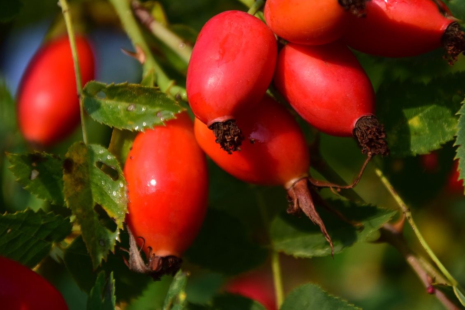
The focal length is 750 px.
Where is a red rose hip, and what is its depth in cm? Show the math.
Location: (229, 72)
Endpoints: (218, 142), (243, 12)
Size in pixels = √((243 - 218)² + (142 - 12)²) = 132 px
True size ≈ 1.7 cm
Distance = focal length · true size / size in pixels = 750 · 1.7 / 132 = 9.7 cm
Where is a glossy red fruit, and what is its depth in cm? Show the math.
Location: (166, 193)
Endpoints: (157, 276), (179, 113)
Size in pixels = √((179 - 157)² + (276 - 113)²) = 164 px
True size ≈ 2.3 cm
Distance = focal length · true size / size in pixels = 750 · 2.3 / 164 = 10.5 cm
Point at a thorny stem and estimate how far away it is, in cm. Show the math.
Location: (399, 240)
Endpoints: (314, 150), (456, 308)
Size in pixels = √((456 - 314)² + (308 - 150)²) = 212 px
True size ≈ 3.3 cm
Distance = focal length · true size / size in pixels = 750 · 3.3 / 212 = 11.7 cm
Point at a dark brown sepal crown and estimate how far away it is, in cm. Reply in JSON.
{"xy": [153, 261], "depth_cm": 10.7}
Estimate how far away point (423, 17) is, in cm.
10.0
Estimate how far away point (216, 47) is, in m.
0.10
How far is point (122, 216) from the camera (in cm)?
10.5
